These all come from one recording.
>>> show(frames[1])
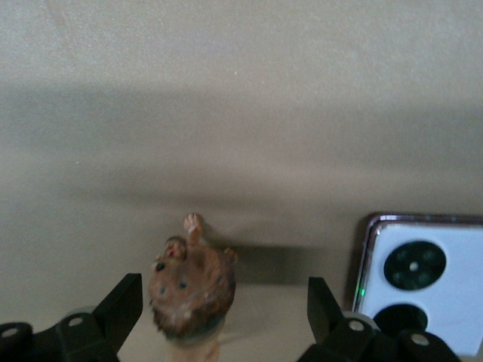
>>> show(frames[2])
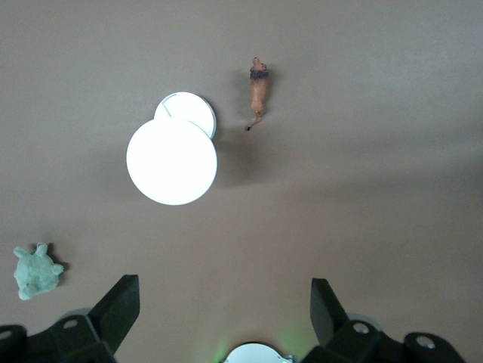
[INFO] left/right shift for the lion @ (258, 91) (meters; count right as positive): +0.036
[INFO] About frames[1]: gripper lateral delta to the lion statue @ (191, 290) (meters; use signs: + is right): -0.011
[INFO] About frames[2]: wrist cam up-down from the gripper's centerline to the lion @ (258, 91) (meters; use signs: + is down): -0.198
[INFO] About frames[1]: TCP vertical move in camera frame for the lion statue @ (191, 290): up
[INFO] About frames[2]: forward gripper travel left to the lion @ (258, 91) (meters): 0.382
